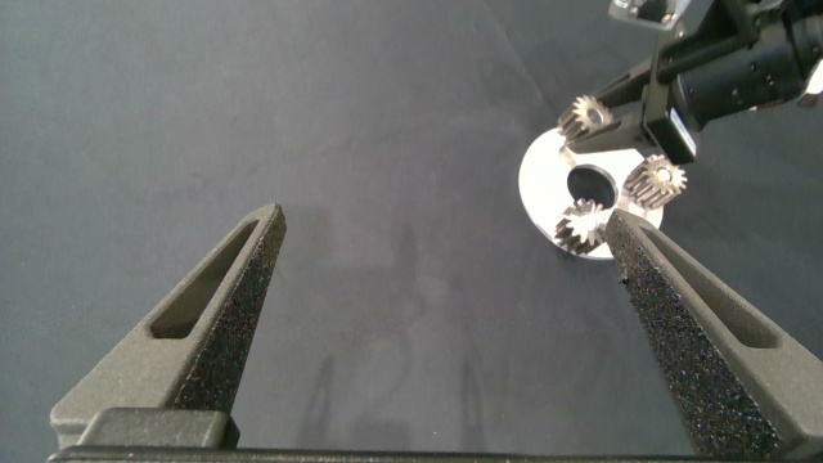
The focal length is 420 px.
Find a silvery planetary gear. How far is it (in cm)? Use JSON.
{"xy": [656, 181], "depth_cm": 32.7}
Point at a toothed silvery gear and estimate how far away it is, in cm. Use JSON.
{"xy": [587, 116], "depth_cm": 34.3}
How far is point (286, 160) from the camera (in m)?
0.368
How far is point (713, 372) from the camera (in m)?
0.079
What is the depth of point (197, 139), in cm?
36.5
